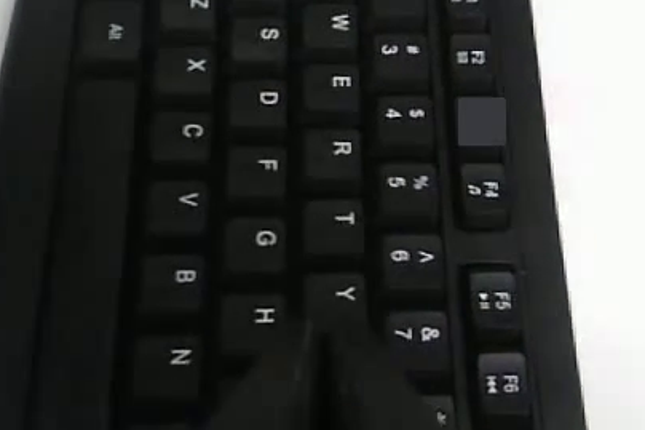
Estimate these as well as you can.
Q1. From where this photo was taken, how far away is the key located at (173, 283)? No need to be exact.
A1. 18 cm

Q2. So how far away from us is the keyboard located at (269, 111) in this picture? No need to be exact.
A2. 20 cm

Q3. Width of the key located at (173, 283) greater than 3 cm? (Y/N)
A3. N

